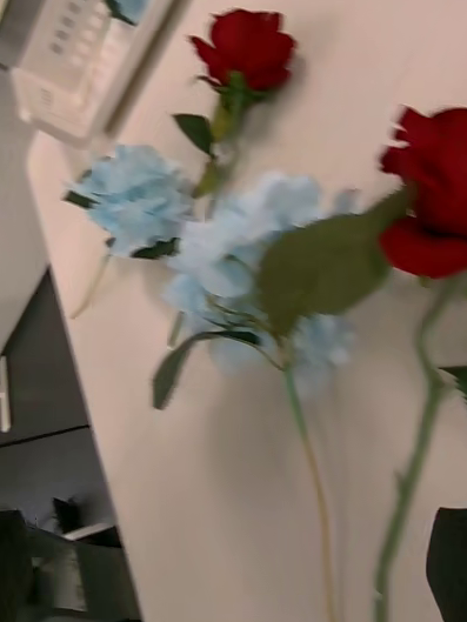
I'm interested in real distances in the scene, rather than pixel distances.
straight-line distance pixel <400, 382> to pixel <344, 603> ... 13.1 centimetres
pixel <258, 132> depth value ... 42.7 centimetres
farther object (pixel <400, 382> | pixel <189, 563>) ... pixel <189, 563>
